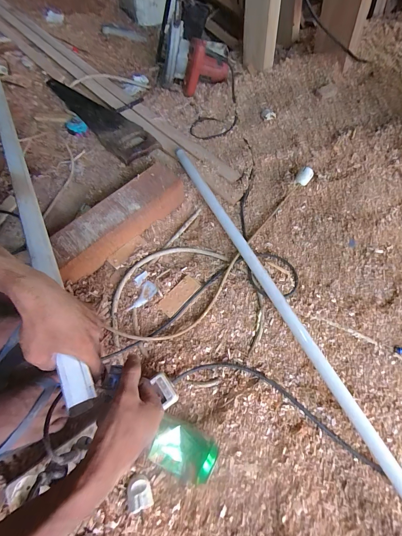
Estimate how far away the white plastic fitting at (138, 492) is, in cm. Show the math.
Opposite edges: (138, 474), (138, 512)
Physical size ~ 5.7 cm
Size in the image = 512 - 474 = 38 px
Focal length ~ 250 px
Distance from the camera = focal length * physical size / size in the image = 250 * 5.7 / 38 = 37.5 cm
